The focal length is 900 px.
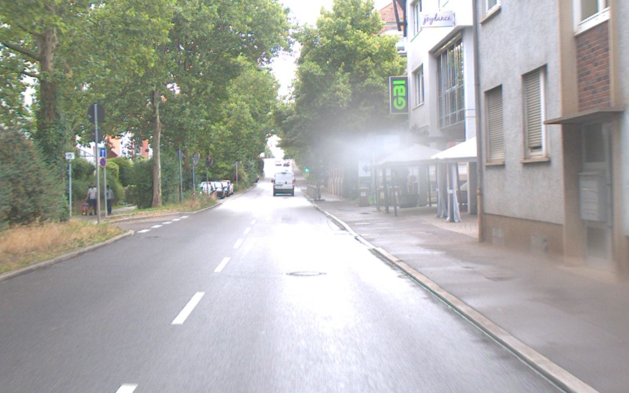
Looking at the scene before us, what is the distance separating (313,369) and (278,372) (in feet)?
1.01

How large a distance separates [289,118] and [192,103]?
34.7 ft

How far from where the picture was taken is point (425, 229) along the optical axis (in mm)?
26053

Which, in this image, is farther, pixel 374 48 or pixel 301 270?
pixel 374 48

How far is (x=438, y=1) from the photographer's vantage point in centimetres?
3727

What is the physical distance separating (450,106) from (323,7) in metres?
29.0

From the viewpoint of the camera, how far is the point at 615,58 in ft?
39.9

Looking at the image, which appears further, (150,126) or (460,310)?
(150,126)

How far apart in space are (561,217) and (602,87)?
2648 millimetres

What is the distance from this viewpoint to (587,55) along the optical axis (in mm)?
14022

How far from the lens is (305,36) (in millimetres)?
63076

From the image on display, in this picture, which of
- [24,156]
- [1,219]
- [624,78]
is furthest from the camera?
[24,156]

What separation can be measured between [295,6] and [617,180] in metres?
49.1

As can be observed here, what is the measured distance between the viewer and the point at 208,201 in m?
56.9

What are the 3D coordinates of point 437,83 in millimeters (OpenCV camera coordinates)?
(5375, -4712, 39253)

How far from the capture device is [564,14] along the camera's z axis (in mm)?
14404

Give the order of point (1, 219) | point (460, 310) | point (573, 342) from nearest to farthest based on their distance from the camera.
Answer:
point (573, 342), point (460, 310), point (1, 219)

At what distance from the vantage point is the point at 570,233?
14.5 metres

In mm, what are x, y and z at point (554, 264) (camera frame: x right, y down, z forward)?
(3930, 1056, 14792)

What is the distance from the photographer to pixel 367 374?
7.28 m

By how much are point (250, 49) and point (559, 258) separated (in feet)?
145

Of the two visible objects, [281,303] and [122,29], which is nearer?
[281,303]

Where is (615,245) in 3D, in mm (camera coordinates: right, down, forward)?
(4443, 683, 13329)
